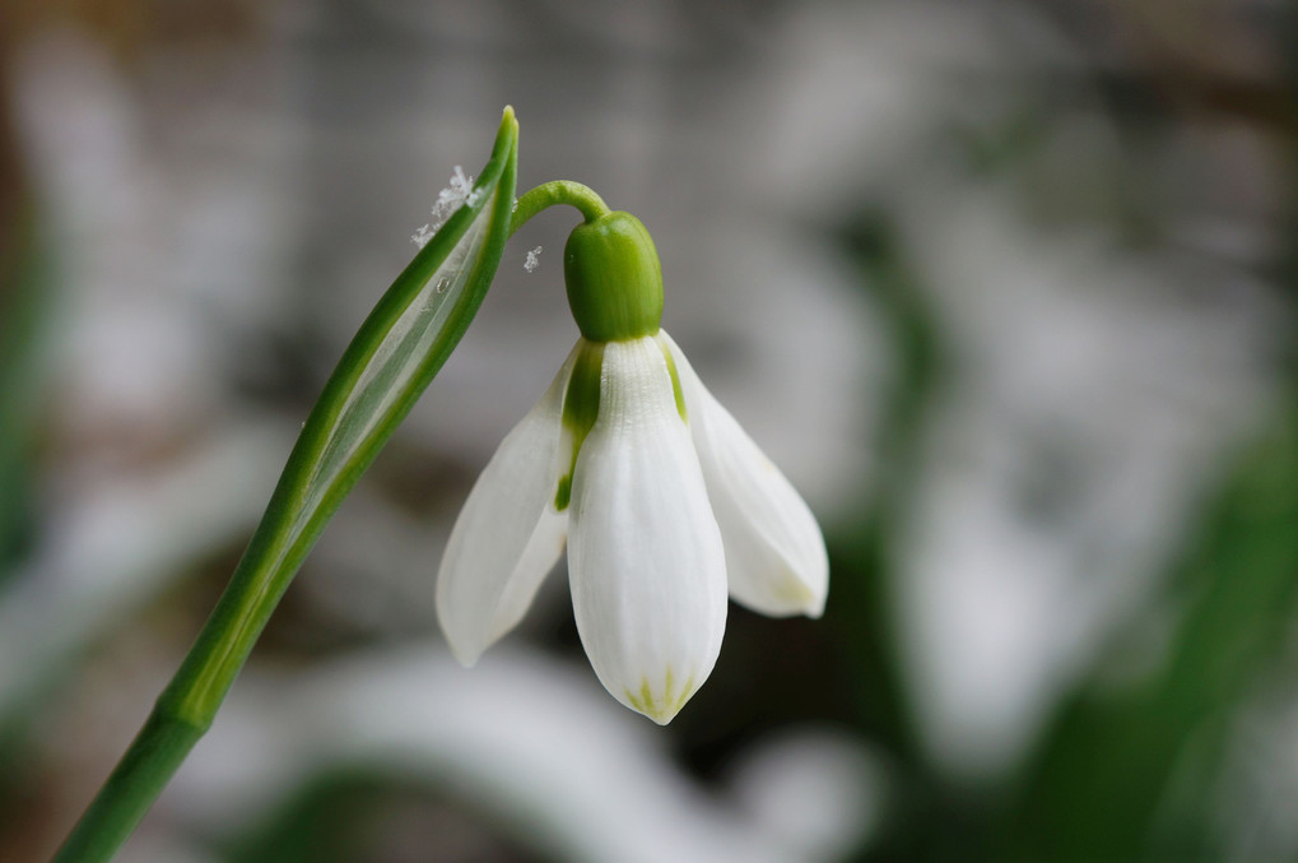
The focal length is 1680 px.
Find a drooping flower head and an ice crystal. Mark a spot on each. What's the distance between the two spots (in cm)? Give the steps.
Drooping flower head: at (628, 496), depth: about 10.1 cm
Ice crystal: at (449, 204), depth: about 10.1 cm
Gap in the image plane: about 2.1 cm
Depth gap = 10.1 - 10.1 = 0.0 cm
Total distance = sqrt(gap in the image plane^2 + depth gap^2) = sqrt(2.1^2 + 0.0^2) = 2.1 cm
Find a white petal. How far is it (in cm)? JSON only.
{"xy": [643, 541], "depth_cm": 10.1}
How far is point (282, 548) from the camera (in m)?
0.094
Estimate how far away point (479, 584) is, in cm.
10.9
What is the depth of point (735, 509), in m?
0.113
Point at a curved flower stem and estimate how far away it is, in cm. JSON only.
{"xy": [556, 198], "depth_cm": 9.6}
